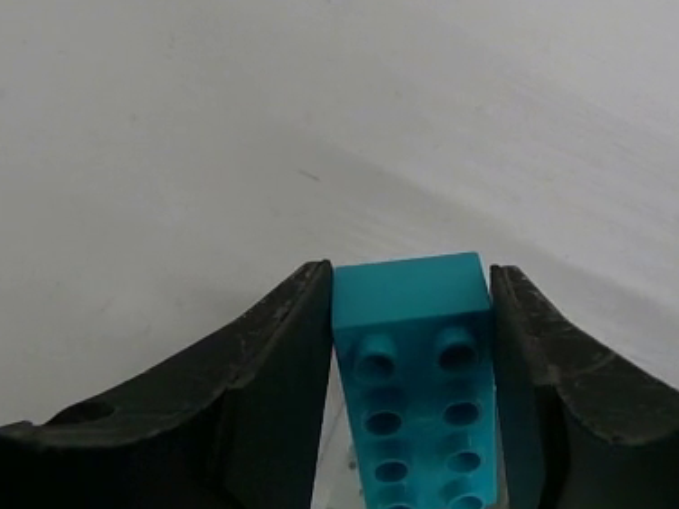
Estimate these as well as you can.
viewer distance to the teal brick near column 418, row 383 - 146 millimetres.
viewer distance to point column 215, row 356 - 99 millimetres.
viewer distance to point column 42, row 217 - 346 millimetres.
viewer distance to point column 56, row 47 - 360 millimetres.
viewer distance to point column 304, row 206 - 357 millimetres.
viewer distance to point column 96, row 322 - 340 millimetres.
